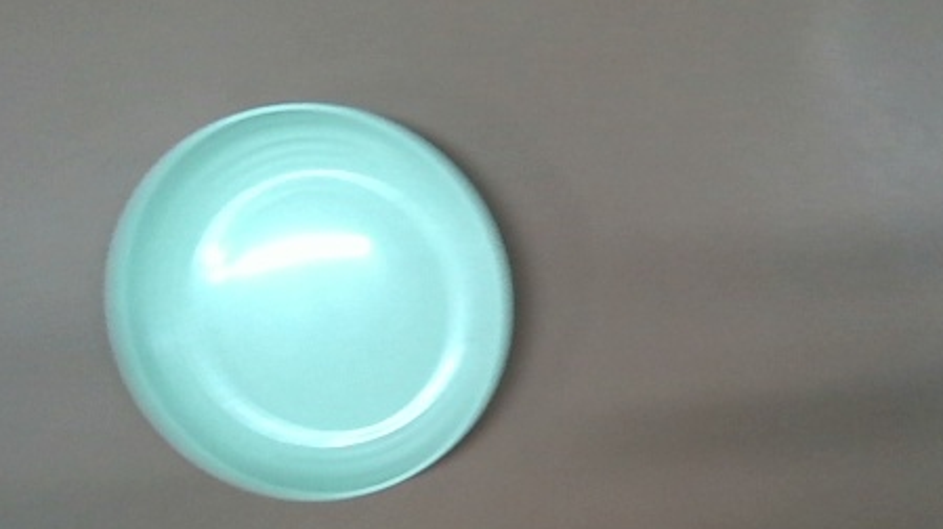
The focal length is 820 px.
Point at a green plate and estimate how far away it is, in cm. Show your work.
Pixel: (309, 282)
Edges: (108, 301), (511, 301)
Span in pixels = 511 - 108 = 403 px
Actual span ≈ 20.2 cm
Distance from the camera = focal length × actual span / span in pixels = 820 × 20.2 / 403 = 41.1 cm
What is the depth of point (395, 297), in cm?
42.7
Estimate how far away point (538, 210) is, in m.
0.427
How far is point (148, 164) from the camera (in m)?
0.421
